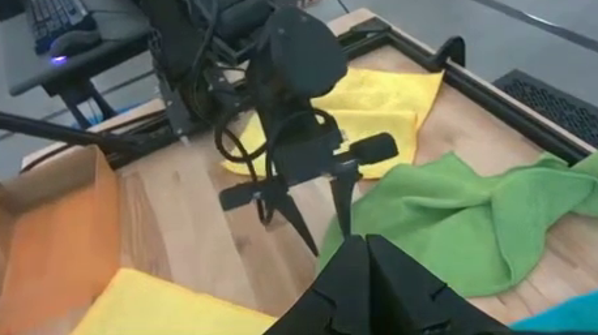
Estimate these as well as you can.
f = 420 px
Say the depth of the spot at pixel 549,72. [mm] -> 1900
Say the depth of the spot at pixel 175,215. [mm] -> 617
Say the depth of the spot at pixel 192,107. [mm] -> 735
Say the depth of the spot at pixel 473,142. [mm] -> 564
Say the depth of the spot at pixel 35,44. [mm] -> 1053
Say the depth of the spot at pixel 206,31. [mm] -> 415
